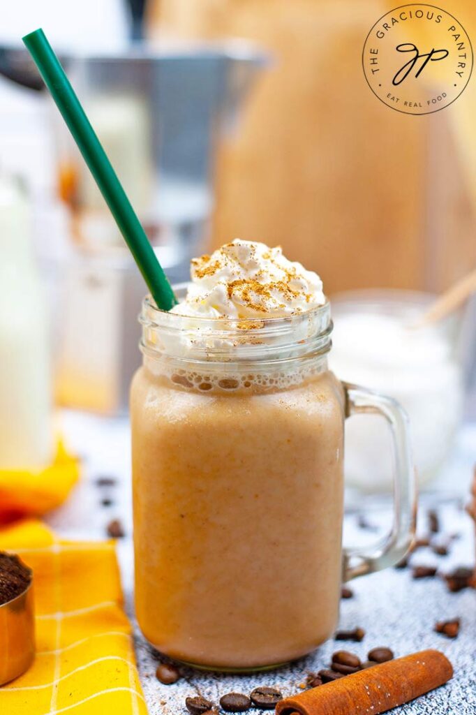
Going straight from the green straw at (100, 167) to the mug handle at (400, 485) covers 17 cm.
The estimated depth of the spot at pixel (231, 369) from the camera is 50 cm.
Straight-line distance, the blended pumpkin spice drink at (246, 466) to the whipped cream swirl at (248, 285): 6 cm.
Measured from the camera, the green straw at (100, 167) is 50 cm away.
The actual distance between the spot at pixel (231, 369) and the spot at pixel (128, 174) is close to 30 cm.
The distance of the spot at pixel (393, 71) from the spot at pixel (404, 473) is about 15 cm.
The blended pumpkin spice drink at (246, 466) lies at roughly 50 cm from the camera.
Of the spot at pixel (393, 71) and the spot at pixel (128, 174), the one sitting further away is the spot at pixel (128, 174).
